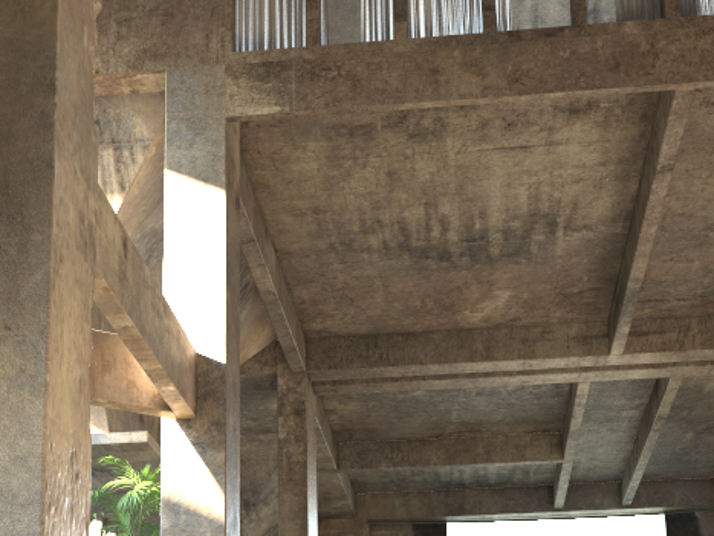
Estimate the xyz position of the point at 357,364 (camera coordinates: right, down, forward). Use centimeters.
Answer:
(0, 144, 2045)

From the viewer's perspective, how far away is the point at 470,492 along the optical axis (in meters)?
28.8

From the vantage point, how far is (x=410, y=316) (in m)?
20.0

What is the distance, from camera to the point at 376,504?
28.9 meters

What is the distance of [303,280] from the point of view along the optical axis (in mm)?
18766

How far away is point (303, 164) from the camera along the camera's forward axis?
52.1 ft

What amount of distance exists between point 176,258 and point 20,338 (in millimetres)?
7788

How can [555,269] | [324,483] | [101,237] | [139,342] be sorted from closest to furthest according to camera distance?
[101,237] < [139,342] < [555,269] < [324,483]

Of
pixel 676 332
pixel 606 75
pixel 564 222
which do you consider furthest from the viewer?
pixel 676 332

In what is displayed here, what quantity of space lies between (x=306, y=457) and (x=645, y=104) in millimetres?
7678

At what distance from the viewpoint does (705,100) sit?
14.9 metres

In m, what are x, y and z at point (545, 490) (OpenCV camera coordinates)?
(4.05, 4.73, 28.63)

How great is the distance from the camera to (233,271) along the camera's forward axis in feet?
44.4

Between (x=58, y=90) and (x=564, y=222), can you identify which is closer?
(x=58, y=90)

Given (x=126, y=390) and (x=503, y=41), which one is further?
(x=503, y=41)

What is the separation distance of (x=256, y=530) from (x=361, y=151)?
12283 millimetres

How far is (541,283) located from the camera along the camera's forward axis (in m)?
19.0

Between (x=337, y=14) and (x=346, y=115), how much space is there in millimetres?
6184

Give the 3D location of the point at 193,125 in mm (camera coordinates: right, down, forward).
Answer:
(-1614, -1357, 13824)

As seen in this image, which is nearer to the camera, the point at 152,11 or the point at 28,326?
the point at 28,326

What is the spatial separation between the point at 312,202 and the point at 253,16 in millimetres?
2795

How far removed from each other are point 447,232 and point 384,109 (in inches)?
159

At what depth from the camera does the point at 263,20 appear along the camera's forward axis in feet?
48.0
